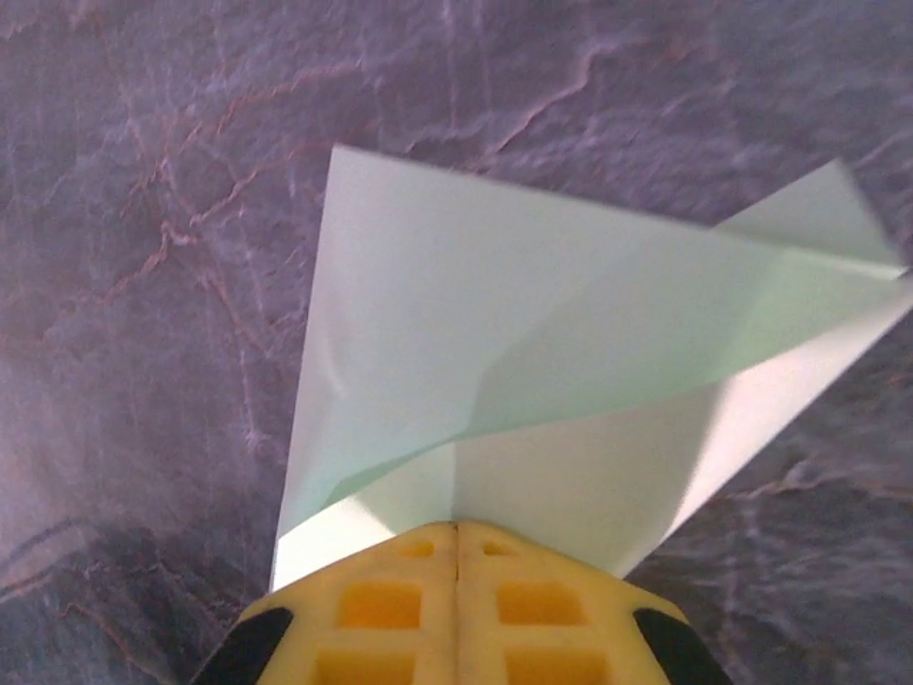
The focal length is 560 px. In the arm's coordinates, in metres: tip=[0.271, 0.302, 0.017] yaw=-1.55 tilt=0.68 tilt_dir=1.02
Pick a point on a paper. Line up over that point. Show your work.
Paper: pixel (549, 367)
Going straight down, the gripper lands at: (468, 545)
Error right in the image: about 0.015 m
Error up in the image: about 0.032 m
Image right, in the arm's axes = (cos(yaw), sin(yaw)) = (cos(-1.55), sin(-1.55)) = (0.021, -1.000)
Image up, in the arm's axes = (-sin(yaw), cos(yaw)) = (1.000, 0.021)
Move = error right * image right + error up * image up = 0.015 * (0.021, -1.000) + 0.032 * (1.000, 0.021) = (0.032, -0.014) m
New position = tip + move = (0.271, 0.302) + (0.032, -0.014) = (0.303, 0.288) m
Length of the move = sqrt(0.032^2 + (-0.014)^2) = 0.035 m
Lined up to begin with (within 0.02 m)? 0.035 >= 0.02, so no
